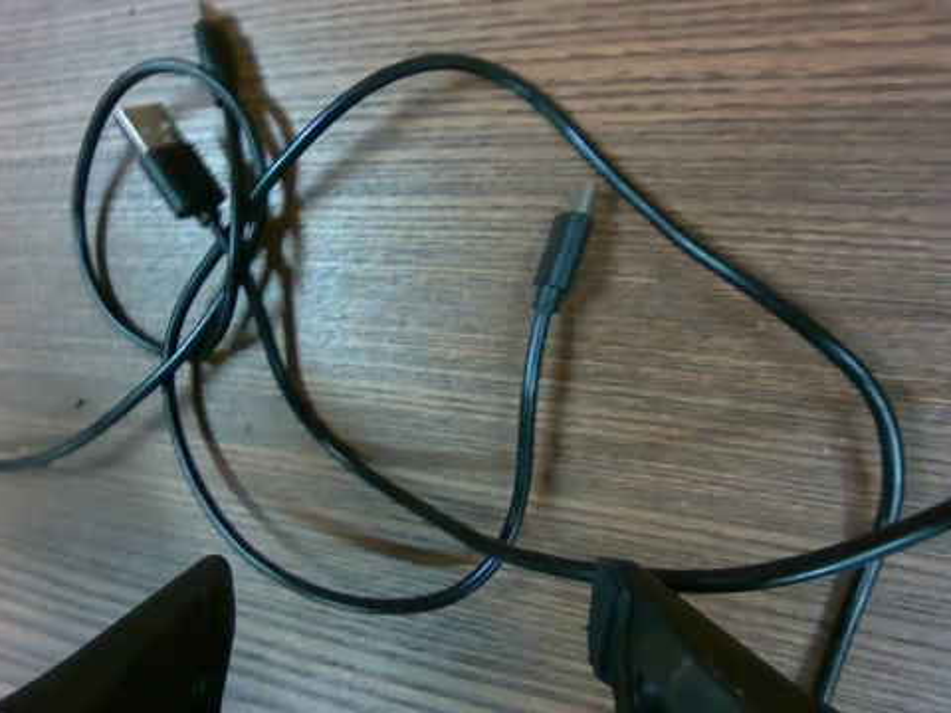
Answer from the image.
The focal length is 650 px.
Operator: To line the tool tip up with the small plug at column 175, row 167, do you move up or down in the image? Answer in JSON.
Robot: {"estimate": "up"}
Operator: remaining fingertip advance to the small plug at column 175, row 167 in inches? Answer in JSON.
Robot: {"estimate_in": 3.7}
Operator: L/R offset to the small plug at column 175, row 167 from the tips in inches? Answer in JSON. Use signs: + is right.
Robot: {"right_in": -2.5}
